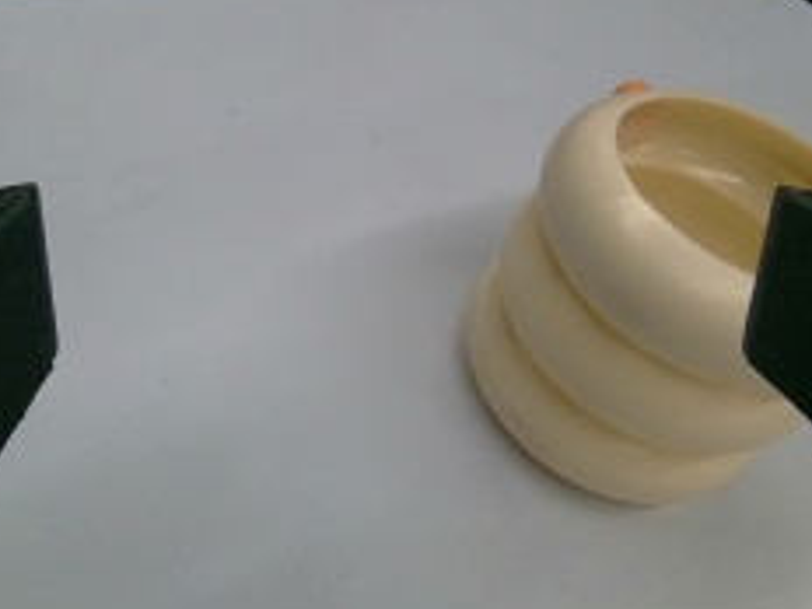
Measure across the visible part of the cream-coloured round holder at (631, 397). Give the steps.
Actual size ~ 12.6 cm
Edges: (594, 487), (722, 102)
Size in the image = sqrt((722 - 594)**2 + (487 - 102)**2) = 406 px
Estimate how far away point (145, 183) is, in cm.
29.8
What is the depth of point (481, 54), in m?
0.418
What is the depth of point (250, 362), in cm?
25.1
